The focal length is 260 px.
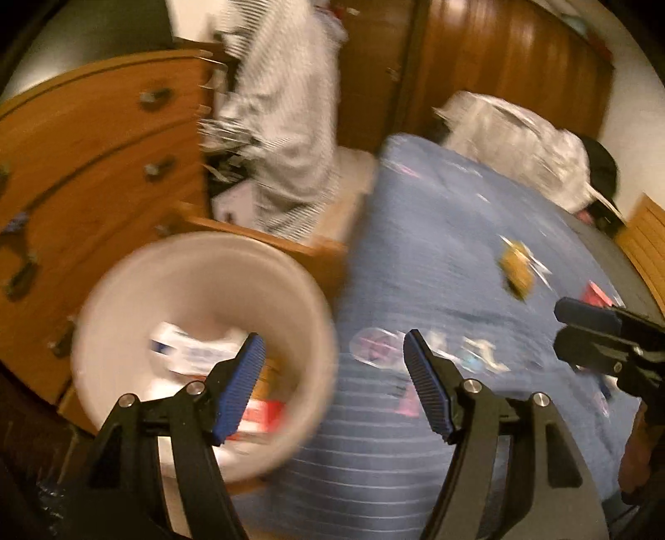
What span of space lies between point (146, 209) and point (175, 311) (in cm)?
38.0

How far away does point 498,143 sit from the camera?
1160 mm

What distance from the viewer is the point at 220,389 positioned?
0.073 metres

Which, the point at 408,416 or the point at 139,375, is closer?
the point at 408,416

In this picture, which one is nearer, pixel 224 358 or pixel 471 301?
pixel 224 358

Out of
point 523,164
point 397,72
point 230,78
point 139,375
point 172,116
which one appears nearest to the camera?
point 139,375

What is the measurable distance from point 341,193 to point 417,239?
123.5 centimetres

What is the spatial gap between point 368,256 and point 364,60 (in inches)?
94.26

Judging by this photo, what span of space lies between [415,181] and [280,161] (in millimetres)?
595

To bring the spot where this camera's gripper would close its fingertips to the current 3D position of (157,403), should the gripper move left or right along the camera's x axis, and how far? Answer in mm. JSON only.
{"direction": "left", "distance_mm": 60}

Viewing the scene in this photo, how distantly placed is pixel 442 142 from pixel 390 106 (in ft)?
3.346

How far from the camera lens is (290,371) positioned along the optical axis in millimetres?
295

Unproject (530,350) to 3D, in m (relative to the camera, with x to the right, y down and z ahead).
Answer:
(0.253, 0.097, 0.250)

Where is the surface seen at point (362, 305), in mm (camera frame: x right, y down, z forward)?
(27, 30, 261)

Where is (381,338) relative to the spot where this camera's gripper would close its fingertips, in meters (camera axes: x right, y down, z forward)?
(0.041, 0.022, 0.091)

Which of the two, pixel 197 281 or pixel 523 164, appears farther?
pixel 523 164

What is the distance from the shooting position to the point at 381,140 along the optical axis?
87.76 inches

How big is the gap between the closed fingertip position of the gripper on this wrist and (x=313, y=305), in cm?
9.0

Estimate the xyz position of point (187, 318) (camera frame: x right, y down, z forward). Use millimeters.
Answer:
(-189, 54, 282)

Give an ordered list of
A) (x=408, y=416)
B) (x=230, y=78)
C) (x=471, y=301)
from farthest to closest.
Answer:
(x=230, y=78) → (x=471, y=301) → (x=408, y=416)

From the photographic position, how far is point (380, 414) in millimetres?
166

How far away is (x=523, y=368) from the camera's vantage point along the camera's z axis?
0.226 m

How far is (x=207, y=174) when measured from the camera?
26.88 inches

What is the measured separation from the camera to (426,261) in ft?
1.119

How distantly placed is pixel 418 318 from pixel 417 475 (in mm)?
157

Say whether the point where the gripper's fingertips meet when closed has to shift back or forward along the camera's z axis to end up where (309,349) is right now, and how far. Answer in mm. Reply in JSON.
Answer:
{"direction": "forward", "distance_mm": 94}

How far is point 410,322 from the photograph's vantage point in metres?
0.241
